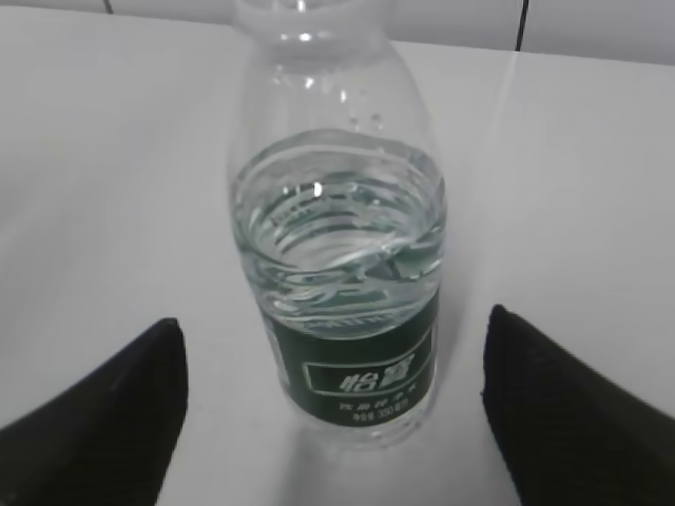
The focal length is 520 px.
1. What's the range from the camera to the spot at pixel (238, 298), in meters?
0.259
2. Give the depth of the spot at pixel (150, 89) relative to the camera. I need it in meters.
0.426
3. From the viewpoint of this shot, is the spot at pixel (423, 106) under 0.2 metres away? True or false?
false
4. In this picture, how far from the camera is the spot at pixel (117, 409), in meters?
0.085
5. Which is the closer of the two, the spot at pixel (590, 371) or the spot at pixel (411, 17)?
spot at pixel (590, 371)
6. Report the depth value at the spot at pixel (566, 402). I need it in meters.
0.084
